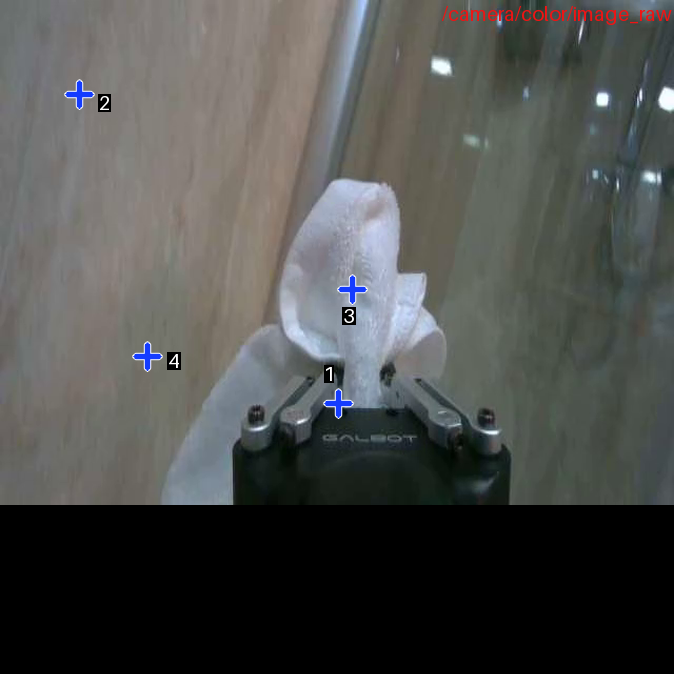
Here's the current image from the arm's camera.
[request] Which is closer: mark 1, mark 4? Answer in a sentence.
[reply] Of the two, mark 1 and mark 4, the one nearest the camera is mark 1.
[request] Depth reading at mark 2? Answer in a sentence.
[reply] Along the camera's viewing axis, mark 2 is 0.246 m out.
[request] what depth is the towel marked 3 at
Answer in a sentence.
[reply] The camera sees the towel marked 3 at a depth of 0.174 m.
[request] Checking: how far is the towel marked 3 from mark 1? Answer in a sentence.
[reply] The distance from the towel marked 3 to mark 1 is 0.042 m.
